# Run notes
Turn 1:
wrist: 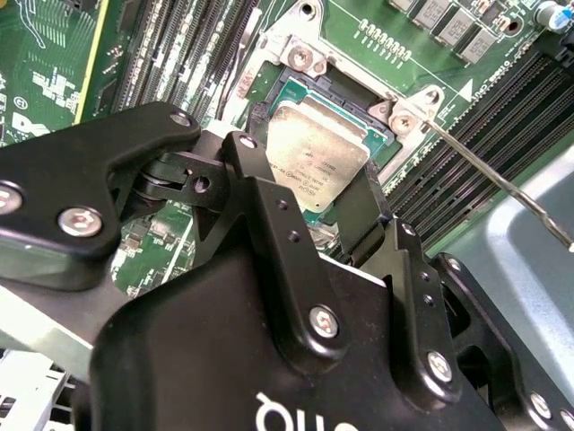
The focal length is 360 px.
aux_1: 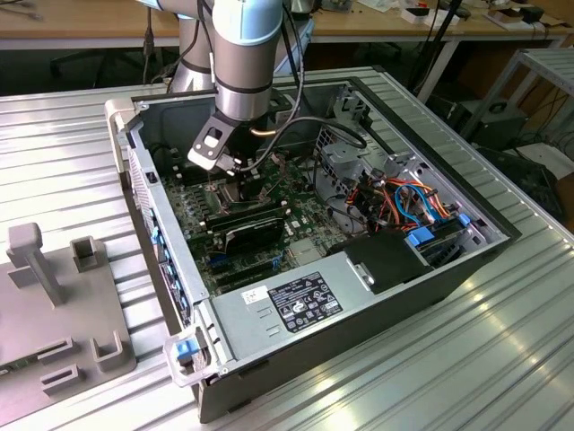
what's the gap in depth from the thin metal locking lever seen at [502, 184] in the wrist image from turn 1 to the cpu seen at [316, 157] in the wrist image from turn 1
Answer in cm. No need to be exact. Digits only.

4

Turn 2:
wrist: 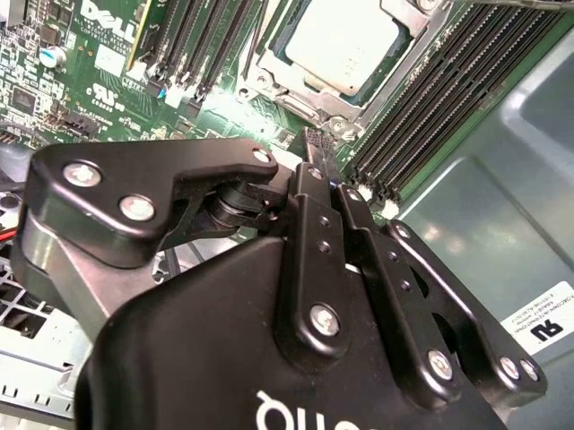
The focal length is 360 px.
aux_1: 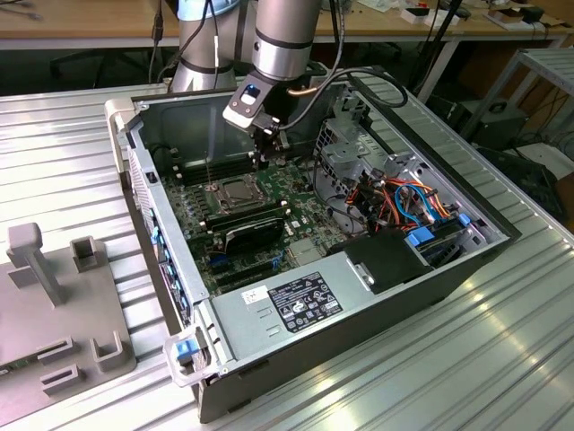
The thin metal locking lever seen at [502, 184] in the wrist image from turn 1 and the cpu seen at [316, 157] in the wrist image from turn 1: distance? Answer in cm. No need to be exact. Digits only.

7

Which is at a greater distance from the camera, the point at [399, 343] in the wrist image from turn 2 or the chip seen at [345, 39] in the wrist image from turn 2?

chip seen at [345, 39] in the wrist image from turn 2

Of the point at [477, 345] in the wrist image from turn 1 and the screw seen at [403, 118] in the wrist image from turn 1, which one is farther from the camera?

screw seen at [403, 118] in the wrist image from turn 1

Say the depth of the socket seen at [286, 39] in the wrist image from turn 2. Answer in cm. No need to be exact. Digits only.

17

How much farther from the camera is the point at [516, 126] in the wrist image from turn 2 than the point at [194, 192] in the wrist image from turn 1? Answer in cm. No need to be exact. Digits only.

6

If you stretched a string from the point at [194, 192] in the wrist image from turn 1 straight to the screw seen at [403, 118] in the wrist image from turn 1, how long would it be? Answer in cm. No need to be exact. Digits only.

8

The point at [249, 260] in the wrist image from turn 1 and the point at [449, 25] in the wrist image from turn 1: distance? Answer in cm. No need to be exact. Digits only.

10

